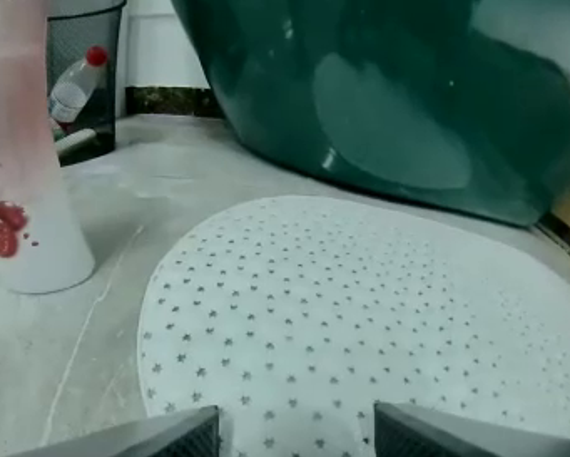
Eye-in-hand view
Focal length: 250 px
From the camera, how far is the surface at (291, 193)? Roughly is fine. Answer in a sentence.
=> The camera sees the surface at (291, 193) at a depth of 35 centimetres.
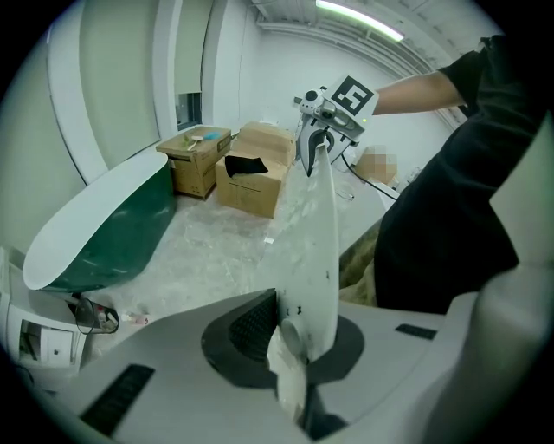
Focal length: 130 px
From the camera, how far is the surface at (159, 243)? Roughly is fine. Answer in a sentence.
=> The camera sees the surface at (159, 243) at a depth of 94 centimetres.
